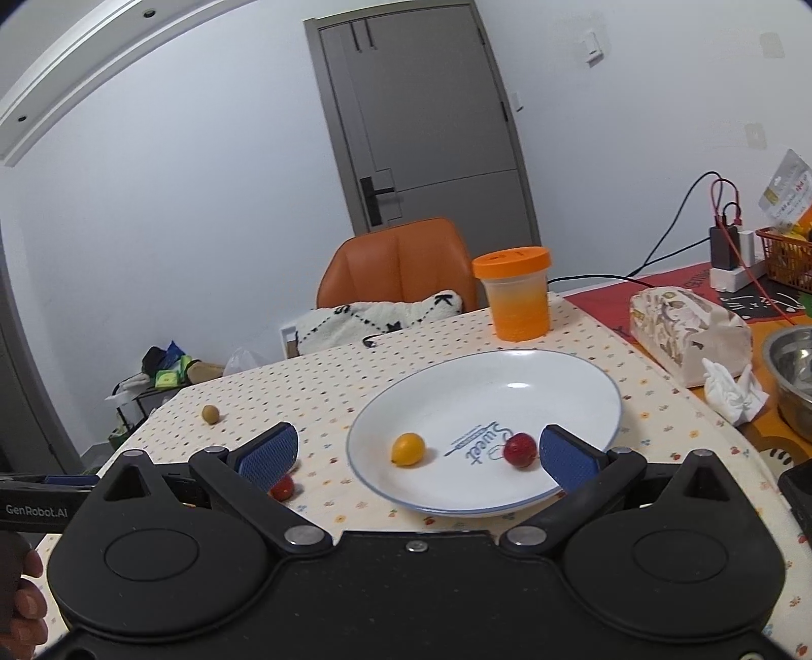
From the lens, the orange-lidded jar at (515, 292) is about 18 in away.
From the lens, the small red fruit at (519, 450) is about 9 in away.
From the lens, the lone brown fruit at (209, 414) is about 18 in away.
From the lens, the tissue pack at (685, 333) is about 10 in away.
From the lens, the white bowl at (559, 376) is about 12 in away.
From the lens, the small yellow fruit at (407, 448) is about 11 in away.
